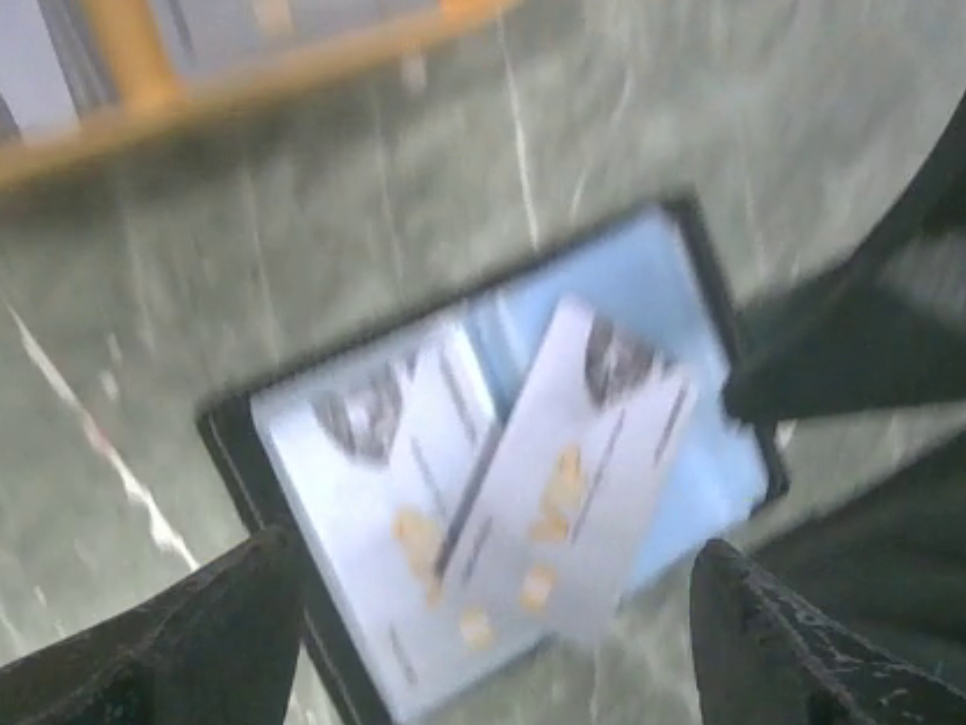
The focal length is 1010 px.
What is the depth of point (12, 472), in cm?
23.0
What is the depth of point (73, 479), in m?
0.236
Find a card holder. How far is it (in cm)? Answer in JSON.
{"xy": [637, 266], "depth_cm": 28.7}
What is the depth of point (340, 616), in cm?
25.9
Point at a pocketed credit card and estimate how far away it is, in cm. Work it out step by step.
Position in the image: (542, 554)
Edge pixels: (512, 620), (642, 340)
Apparent span = sqrt((642 - 512)^2 + (620 - 340)^2) = 309 px
Real span ≈ 8.7 cm
Depth = focal length * real span / apparent span = 1010 * 8.7 / 309 = 28.4 cm
